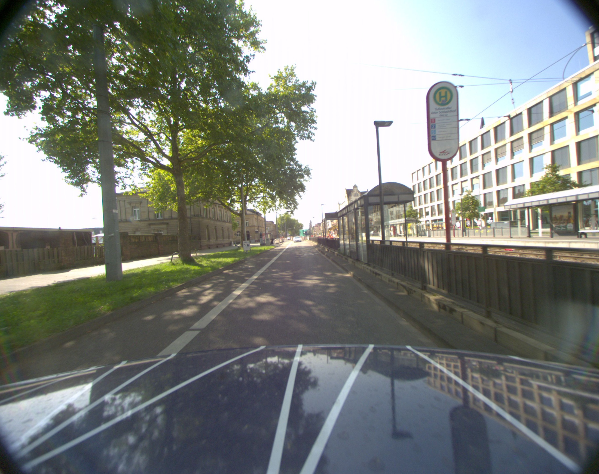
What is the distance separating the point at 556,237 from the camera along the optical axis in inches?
560

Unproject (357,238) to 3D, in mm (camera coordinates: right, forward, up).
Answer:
(2373, 8801, 50)

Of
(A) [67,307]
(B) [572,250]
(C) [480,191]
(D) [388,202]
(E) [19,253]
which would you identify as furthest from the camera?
(C) [480,191]

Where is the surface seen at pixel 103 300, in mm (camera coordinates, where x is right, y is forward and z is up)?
(-5315, 5666, -1648)

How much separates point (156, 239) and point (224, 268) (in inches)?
683

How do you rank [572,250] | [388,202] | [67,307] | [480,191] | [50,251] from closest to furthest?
1. [67,307]
2. [388,202]
3. [572,250]
4. [50,251]
5. [480,191]

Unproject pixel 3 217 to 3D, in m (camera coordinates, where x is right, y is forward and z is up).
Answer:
(-27.77, 19.68, 2.01)

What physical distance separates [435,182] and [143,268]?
62.5m

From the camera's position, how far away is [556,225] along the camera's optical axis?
14.2 meters

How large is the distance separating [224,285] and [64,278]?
32.7ft

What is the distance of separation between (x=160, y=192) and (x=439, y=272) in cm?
2611

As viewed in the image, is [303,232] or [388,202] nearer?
[388,202]

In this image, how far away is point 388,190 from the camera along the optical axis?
7510 mm

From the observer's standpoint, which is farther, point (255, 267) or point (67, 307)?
point (255, 267)

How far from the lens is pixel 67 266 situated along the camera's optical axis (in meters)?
14.0

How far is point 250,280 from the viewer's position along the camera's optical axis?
8108mm

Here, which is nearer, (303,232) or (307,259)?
(307,259)

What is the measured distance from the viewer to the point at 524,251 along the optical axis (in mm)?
11555

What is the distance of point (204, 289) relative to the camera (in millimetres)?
7042

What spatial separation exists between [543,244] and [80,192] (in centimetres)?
2800

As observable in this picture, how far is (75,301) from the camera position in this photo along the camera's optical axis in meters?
5.84

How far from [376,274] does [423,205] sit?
208ft

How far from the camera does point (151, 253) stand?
22.1 meters
